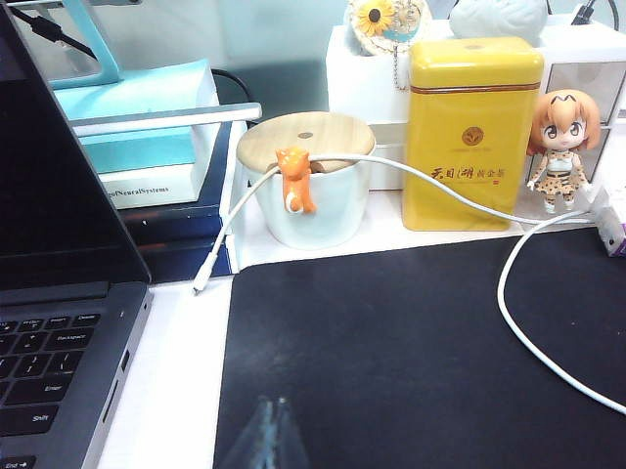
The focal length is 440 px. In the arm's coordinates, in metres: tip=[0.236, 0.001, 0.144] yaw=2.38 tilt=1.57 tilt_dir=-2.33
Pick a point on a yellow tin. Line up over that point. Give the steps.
Yellow tin: pixel (472, 133)
Going straight down, the gripper lands: below the picture
Gap right in the picture ≈ 0.110 m
Gap up in the picture ≈ 0.247 m
Picture right, in the arm's axes = (cos(yaw), sin(yaw)) = (cos(2.38), sin(2.38)) = (-0.724, 0.690)
Picture up, in the arm's axes = (-sin(yaw), cos(yaw)) = (-0.690, -0.724)
Move = gap right × picture right + gap up × picture up = 0.110 × (-0.724, 0.690) + 0.247 × (-0.690, -0.724) = (-0.250, -0.103) m
Goal = tip + move = (0.236, 0.001) + (-0.250, -0.103) = (-0.014, -0.102) m
Length of the move = √((-0.250)² + (-0.103)²) = 0.270 m
Lined up already (within 0.02 m)? 0.270 ≥ 0.02, so no
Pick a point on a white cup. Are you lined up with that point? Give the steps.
White cup: pixel (333, 213)
Going straight down, the gripper lands: below the picture
Gap right in the picture ≈ 0.008 m
Gap up in the picture ≈ 0.231 m
Picture right, in the arm's axes = (cos(yaw), sin(yaw)) = (cos(2.38), sin(2.38)) = (-0.724, 0.690)
Picture up, in the arm's axes = (-sin(yaw), cos(yaw)) = (-0.690, -0.724)
Move = gap right × picture right + gap up × picture up = 0.008 × (-0.724, 0.690) + 0.231 × (-0.690, -0.724) = (-0.165, -0.162) m
Goal = tip + move = (0.236, 0.001) + (-0.165, -0.162) = (0.071, -0.161) m
Length of the move = √((-0.165)² + (-0.162)²) = 0.231 m
Lined up (within 0.02 m)? 0.231 ≥ 0.02, so no
